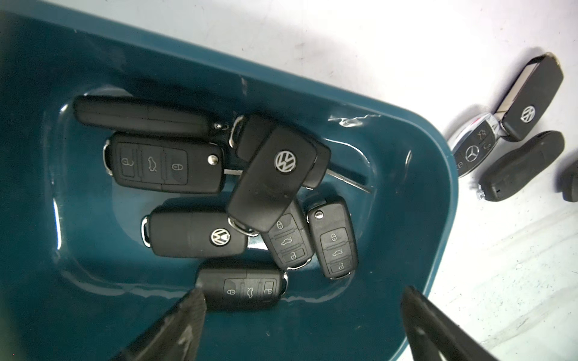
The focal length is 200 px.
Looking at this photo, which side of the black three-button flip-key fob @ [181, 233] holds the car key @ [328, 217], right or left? right
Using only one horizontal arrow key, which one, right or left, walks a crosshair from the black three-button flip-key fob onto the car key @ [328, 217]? right
